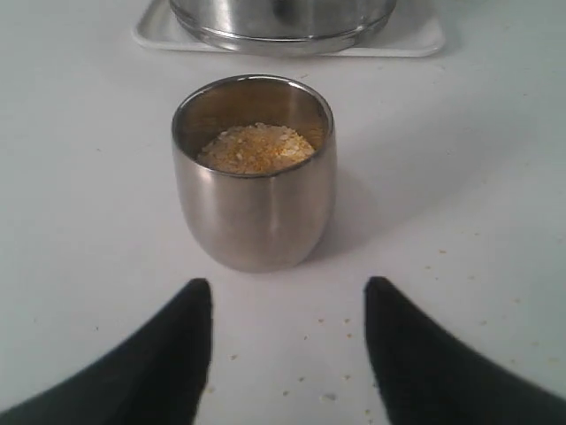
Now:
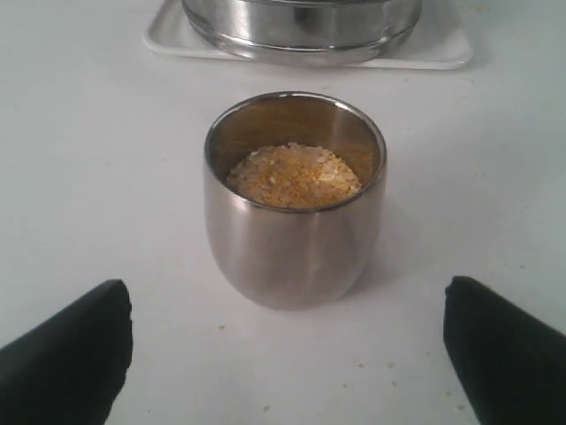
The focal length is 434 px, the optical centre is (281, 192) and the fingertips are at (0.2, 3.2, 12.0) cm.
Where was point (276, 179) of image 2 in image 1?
[242, 155]
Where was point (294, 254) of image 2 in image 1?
[254, 217]
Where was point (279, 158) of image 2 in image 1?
[246, 137]
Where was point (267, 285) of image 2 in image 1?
[234, 248]
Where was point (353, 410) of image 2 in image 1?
[310, 357]
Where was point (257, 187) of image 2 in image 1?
[225, 162]
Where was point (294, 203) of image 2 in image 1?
[252, 171]
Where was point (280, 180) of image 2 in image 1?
[246, 155]
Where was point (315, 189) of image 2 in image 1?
[277, 163]
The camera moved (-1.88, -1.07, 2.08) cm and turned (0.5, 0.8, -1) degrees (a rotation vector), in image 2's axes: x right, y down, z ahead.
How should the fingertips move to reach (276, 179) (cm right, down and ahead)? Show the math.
Match in image 1: (242, 155)
Lens distortion: small
Corrected for the turn = (242, 155) rotated by (-0.5, -0.8, 1) degrees = (237, 158)
Shift in x = 237 − 276 = -39 px
Pixels from centre = 237 − 281 = -44 px
Depth = (focal length × move right − pixels from centre × move ahead) ÷ shift = (434 × (-1.88) − (-44) × 2.08) ÷ (-39) = (-815.92 − (-91.52)) ÷ (-39) = -724.4 ÷ (-39) = 18.6 cm
Right of the camera = (x − centre x) × depth ÷ focal length = (276 − 281) × 18.6 ÷ 434 = -0.2 cm
Down from the camera = (y − centre y) × depth ÷ focal length = (179 − 192) × 18.6 ÷ 434 = -0.6 cm
From the fingertips = (right, down, depth) − fingertips = (-0.2, -0.6, 18.6) − (0.2, 3.2, 12.0) = (-0.4, -3.8, 6.6) cm
Between the fingers? no
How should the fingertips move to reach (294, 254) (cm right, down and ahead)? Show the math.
Match in image 1: (254, 217)
Lens distortion: small
Corrected for the turn = (254, 217) rotated by (-0.5, -0.8, 1) degrees = (247, 220)
Shift in x = 247 − 294 = -47 px
Pixels from centre = 247 − 281 = -34 px
Depth = (focal length × move right − pixels from centre × move ahead) ÷ shift = (434 × (-1.88) − (-34) × 2.08) ÷ (-47) = (-815.92 − (-70.72)) ÷ (-47) = -745.2 ÷ (-47) = 15.9 cm
Right of the camera = (x − centre x) × depth ÷ focal length = (294 − 281) × 15.9 ÷ 434 = 0.5 cm
Down from the camera = (y − centre y) × depth ÷ focal length = (254 − 192) × 15.9 ÷ 434 = 2.3 cm
From the fingertips = (right, down, depth) − fingertips = (0.5, 2.3, 15.9) − (0.2, 3.2, 12.0) = (0.3, -0.9, 3.9) cm
Between the fingers? no
